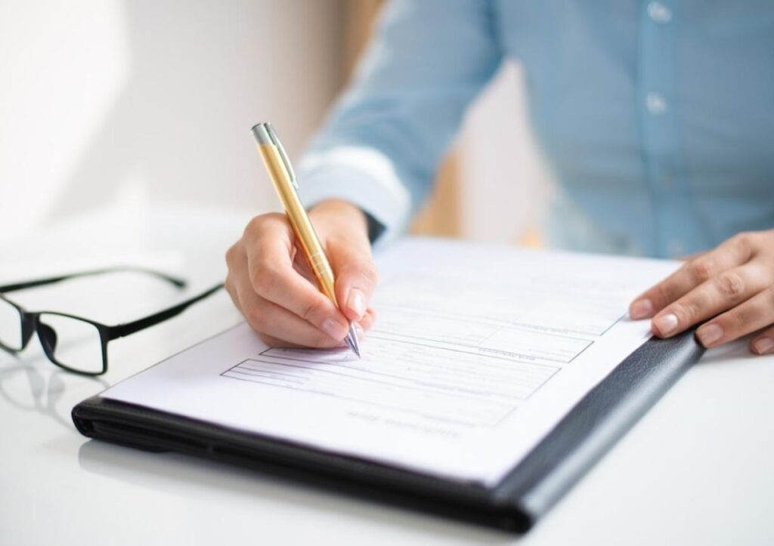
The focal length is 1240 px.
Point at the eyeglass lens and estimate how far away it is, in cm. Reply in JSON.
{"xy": [72, 343], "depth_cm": 74.1}
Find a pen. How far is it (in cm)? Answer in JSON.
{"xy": [298, 214], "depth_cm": 68.2}
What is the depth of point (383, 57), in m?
1.045
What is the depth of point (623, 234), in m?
1.050
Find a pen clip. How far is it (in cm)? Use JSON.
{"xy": [282, 154], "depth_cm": 68.3}
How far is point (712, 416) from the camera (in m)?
0.601
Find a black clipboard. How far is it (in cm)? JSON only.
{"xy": [416, 485], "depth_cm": 53.1}
